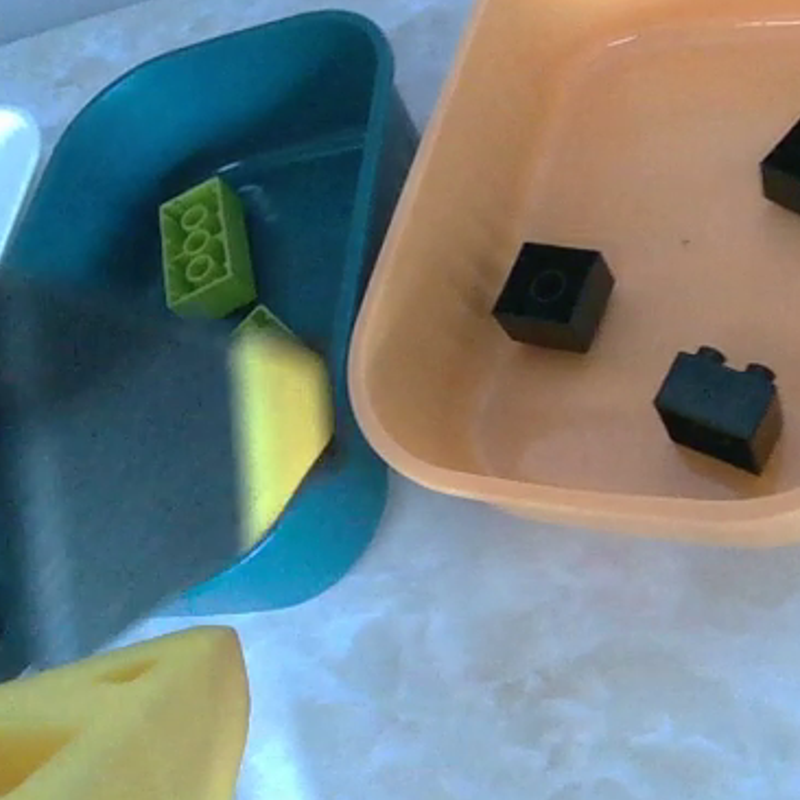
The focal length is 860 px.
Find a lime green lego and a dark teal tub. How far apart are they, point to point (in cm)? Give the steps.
Lime green lego: at (206, 250), depth ≈ 37.2 cm
Dark teal tub: at (283, 108), depth ≈ 39.4 cm
Offset across the image ≈ 7.3 cm
Depth offset = 39.4 − 37.2 = 2.2 cm
Distance = √(offset across the image² + depth offset²) = √(7.3² + 2.2²) = 7.6 cm
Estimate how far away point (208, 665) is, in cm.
8.4
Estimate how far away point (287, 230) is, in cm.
39.1
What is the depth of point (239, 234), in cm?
38.2
